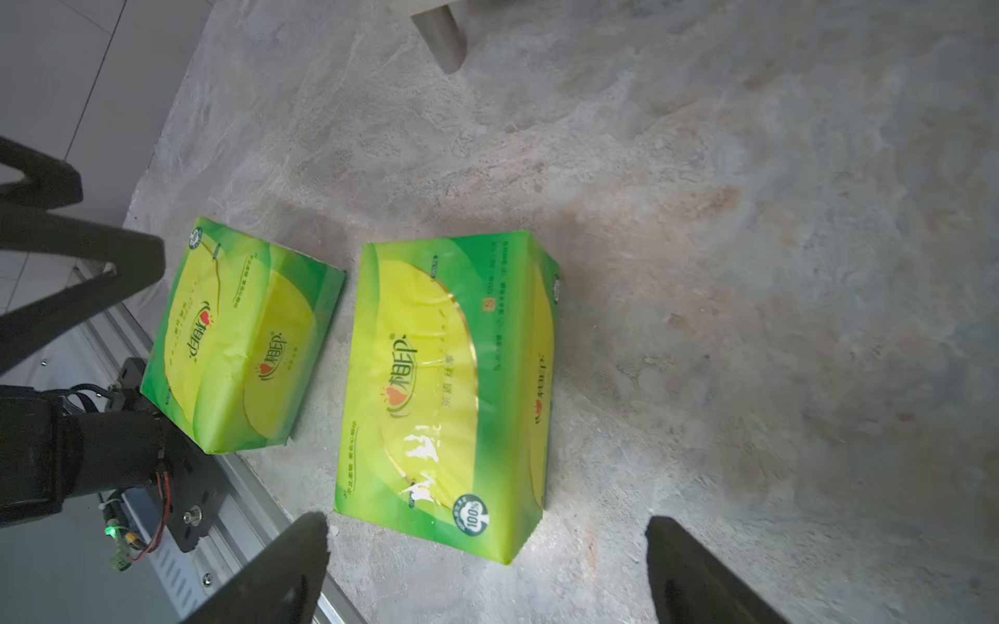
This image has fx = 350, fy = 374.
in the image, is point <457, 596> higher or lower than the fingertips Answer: Lower
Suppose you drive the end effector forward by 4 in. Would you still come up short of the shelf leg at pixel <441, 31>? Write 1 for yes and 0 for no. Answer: 1
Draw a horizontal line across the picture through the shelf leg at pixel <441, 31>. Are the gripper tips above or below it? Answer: Below
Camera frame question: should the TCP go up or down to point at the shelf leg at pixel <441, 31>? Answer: Up
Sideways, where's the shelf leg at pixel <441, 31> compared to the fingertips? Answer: Left by 1.3 in
